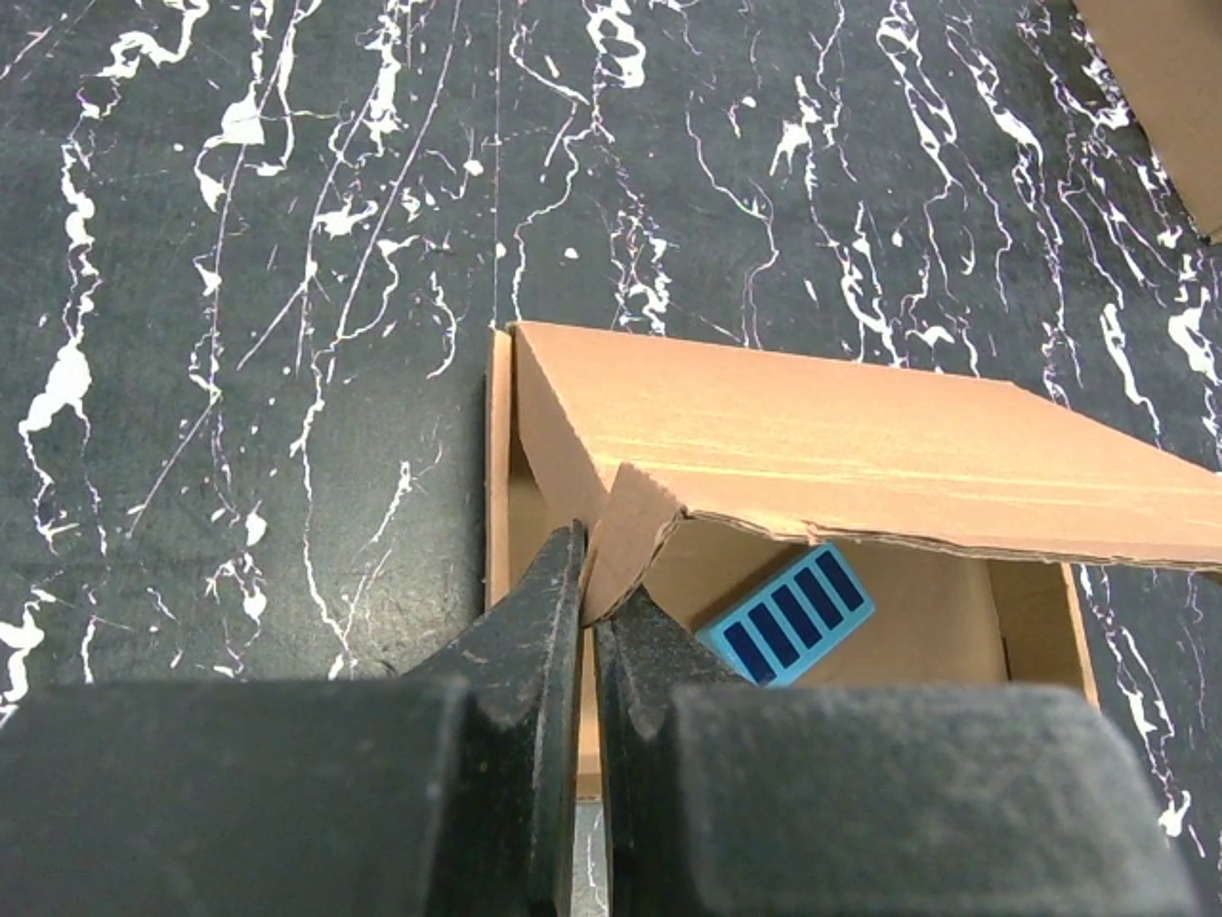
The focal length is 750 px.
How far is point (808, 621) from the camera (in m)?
0.242
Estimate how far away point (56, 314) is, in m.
0.220
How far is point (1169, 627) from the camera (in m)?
0.310
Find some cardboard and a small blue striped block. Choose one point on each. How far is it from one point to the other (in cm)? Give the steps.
Cardboard: at (1159, 46), depth ≈ 40.3 cm
Small blue striped block: at (774, 635), depth ≈ 23.7 cm
Difference across the image ≈ 37.5 cm
Depth difference = 40.3 - 23.7 = 16.6 cm
Distance = sqrt(difference across the image^2 + depth difference^2) = sqrt(37.5^2 + 16.6^2) = 41.0 cm
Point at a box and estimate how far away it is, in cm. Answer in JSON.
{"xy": [923, 472], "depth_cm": 14.3}
